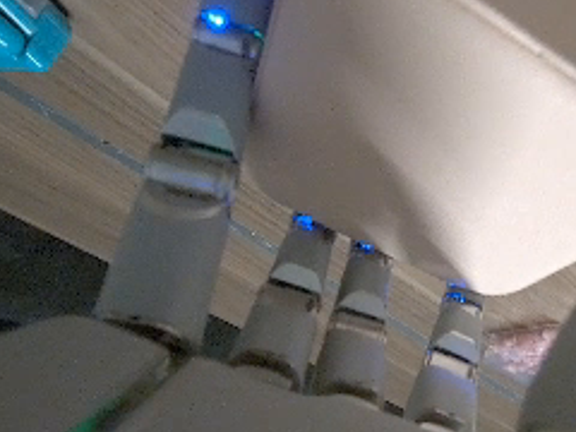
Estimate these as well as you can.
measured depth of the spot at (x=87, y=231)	52.1 cm.
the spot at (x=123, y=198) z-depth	41.4 cm.
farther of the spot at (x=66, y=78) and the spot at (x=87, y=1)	The spot at (x=66, y=78).
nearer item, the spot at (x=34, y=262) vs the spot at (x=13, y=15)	The spot at (x=13, y=15).
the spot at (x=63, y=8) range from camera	25.3 cm.
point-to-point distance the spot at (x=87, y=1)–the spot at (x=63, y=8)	1.6 cm.
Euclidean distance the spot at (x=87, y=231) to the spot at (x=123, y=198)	12.3 cm.
